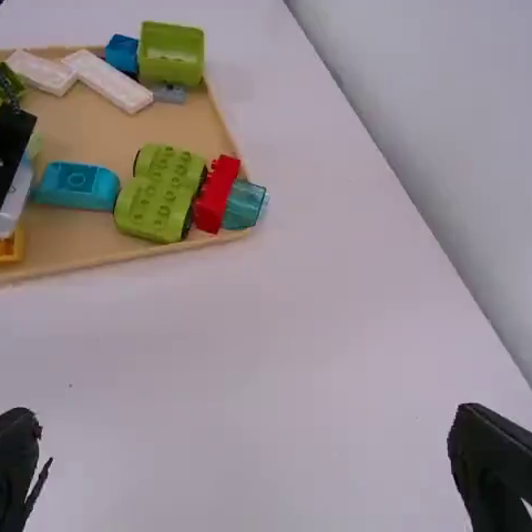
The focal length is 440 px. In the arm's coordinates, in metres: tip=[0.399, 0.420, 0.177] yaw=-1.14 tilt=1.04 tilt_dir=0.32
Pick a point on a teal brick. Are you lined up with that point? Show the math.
Teal brick: at (245, 204)
Where the gripper would land if it went straight down: (185, 511)
Offset right in the picture ~ 0.032 m
Offset up in the picture ~ 0.224 m
Picture right, in the arm's axes = (cos(yaw), sin(yaw)) = (cos(-1.14), sin(-1.14)) = (0.418, -0.909)
Picture up, in the arm's axes = (-sin(yaw), cos(yaw)) = (0.909, 0.418)
Move = offset right * picture right + offset up * picture up = 0.032 * (0.418, -0.909) + 0.224 * (0.909, 0.418) = (0.217, 0.065) m
New position = tip + move = (0.399, 0.420) + (0.217, 0.065) = (0.616, 0.485) m
Length of the move = sqrt(0.217**2 + 0.065**2) = 0.227 m
Lined up (within 0.02 m)? 0.227 >= 0.02, so no
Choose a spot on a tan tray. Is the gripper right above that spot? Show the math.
Tan tray: at (89, 133)
Where the gripper would land if it went straight down: (185, 511)
Offset right in the picture ~ -0.114 m
Offset up in the picture ~ 0.313 m
Picture right, in the arm's axes = (cos(yaw), sin(yaw)) = (cos(-1.14), sin(-1.14)) = (0.418, -0.909)
Picture up, in the arm's axes = (-sin(yaw), cos(yaw)) = (0.909, 0.418)
Move = offset right * picture right + offset up * picture up = -0.114 * (0.418, -0.909) + 0.313 * (0.909, 0.418) = (0.237, 0.234) m
New position = tip + move = (0.399, 0.420) + (0.237, 0.234) = (0.636, 0.654) m
Length of the move = sqrt(0.237**2 + 0.234**2) = 0.333 m
Lined up (within 0.02 m)? 0.333 >= 0.02, so no
